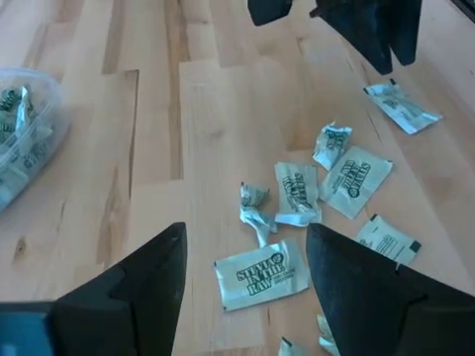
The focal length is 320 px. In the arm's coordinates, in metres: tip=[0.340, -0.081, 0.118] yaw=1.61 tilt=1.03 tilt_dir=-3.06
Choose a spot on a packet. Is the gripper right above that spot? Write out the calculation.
Packet: at (355, 178)
Where the gripper would land: (247, 325)
Offset right in the image ~ 0.087 m
Offset up in the image ~ 0.101 m
Image right, in the arm's axes = (cos(yaw), sin(yaw)) = (cos(1.61), sin(1.61)) = (-0.039, 0.999)
Image up, in the arm's axes = (-sin(yaw), cos(yaw)) = (-0.999, -0.039)
Move = offset right * image right + offset up * image up = 0.087 * (-0.039, 0.999) + 0.101 * (-0.999, -0.039) = (-0.104, 0.083) m
Goal = tip + move = (0.340, -0.081) + (-0.104, 0.083) = (0.236, 0.002) m
Length of the move = sqrt((-0.104)**2 + 0.083**2) = 0.133 m
Lined up (within 0.02 m)? 0.133 >= 0.02, so no
